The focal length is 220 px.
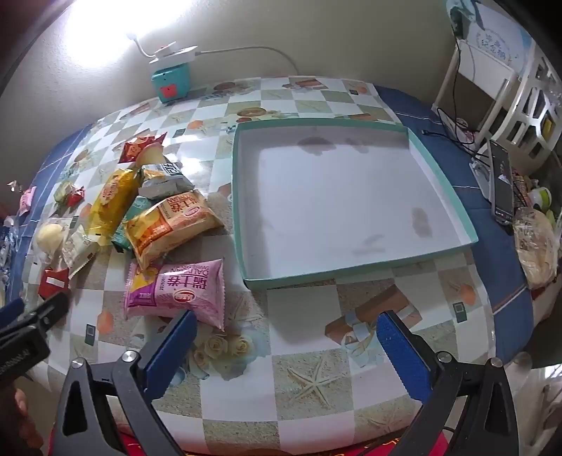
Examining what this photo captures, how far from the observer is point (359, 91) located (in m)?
0.399

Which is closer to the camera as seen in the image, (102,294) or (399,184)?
(102,294)

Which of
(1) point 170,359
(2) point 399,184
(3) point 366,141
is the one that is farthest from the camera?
(3) point 366,141

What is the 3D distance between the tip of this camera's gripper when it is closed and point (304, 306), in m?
0.067

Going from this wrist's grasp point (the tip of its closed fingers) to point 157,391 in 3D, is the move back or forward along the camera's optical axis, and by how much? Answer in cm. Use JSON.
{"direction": "back", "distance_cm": 7.1}

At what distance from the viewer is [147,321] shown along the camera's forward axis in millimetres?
177

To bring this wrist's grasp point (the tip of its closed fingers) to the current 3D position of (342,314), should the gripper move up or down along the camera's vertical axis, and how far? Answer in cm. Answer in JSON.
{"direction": "down", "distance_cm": 2.5}

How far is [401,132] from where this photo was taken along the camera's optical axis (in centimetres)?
29.9

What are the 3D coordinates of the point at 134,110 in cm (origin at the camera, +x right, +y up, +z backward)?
(-39.6, 36.1, -37.7)

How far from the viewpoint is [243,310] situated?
189 mm

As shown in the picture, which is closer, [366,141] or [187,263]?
[187,263]

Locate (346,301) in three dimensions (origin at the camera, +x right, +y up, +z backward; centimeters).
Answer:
(5.8, -5.1, -19.5)

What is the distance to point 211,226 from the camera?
0.684ft

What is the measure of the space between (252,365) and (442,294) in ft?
0.713

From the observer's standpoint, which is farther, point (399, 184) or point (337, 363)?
point (399, 184)

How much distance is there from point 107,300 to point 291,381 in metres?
0.218

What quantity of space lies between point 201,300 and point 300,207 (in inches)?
5.64

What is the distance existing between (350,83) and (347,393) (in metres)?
0.606

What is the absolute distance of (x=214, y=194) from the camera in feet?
0.810

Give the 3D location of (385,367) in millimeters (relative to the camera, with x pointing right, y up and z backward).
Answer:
(92, -111, -161)

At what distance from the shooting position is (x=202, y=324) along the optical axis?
18.1cm

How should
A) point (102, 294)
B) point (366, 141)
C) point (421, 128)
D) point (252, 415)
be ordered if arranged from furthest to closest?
point (421, 128) > point (366, 141) > point (102, 294) > point (252, 415)

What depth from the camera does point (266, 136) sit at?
0.288 m

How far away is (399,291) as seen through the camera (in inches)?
7.86

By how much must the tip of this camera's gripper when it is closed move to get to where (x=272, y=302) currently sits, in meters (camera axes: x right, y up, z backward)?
(-0.012, -0.014, -0.064)

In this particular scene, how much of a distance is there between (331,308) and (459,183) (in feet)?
1.108
